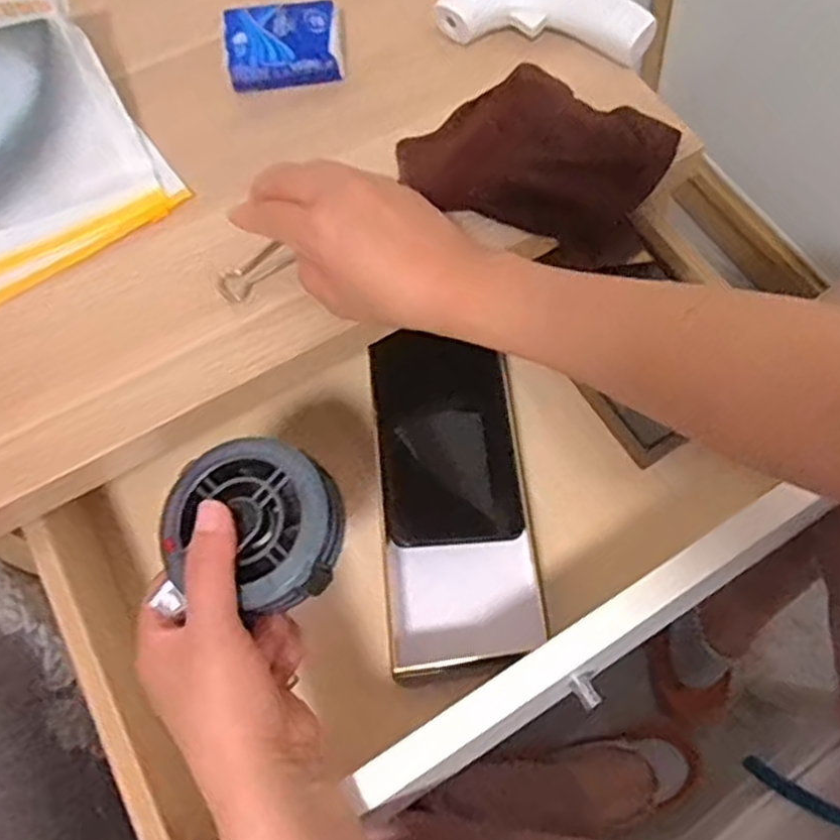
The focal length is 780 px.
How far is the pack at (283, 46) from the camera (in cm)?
52.6
